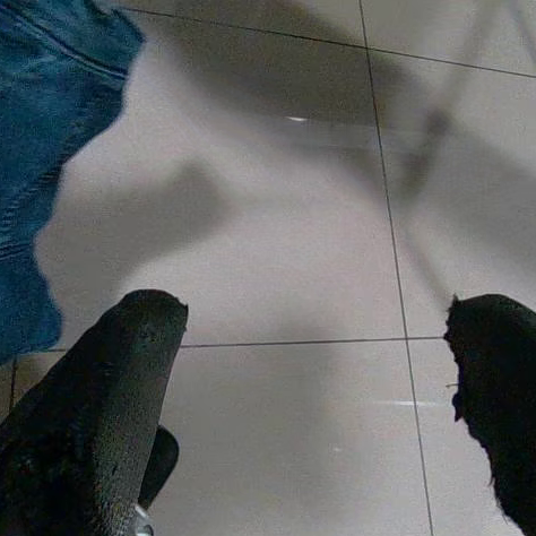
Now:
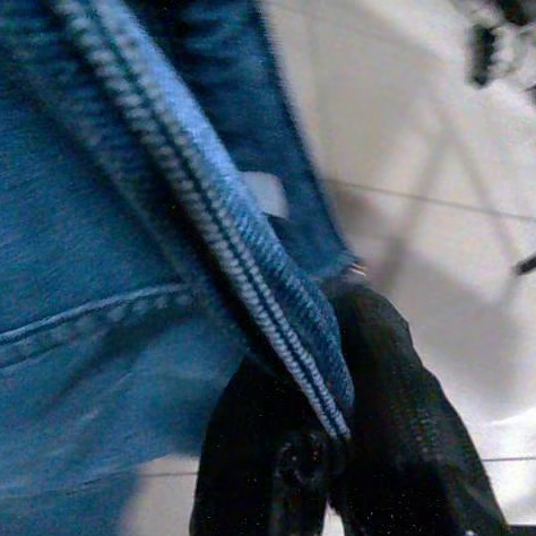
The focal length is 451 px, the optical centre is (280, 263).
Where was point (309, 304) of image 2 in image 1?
on the gripper
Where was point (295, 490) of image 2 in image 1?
on the gripper
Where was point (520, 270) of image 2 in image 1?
out of view
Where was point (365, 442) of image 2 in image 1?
on the gripper
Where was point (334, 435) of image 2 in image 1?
moved
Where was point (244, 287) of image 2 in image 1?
moved
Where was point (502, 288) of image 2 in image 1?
out of view
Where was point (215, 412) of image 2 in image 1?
on the gripper
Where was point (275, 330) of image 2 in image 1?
moved
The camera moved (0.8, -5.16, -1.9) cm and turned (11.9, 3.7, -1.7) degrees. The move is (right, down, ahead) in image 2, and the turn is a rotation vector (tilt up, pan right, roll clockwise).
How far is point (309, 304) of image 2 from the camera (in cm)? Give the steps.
Same point in image 1: it moves with the camera, so can't triangulate
Depth by eye ≈ 5.9 cm
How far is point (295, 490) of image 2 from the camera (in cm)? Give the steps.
Same point in image 1: it moves with the camera, so can't triangulate
Depth by eye ≈ 5.7 cm
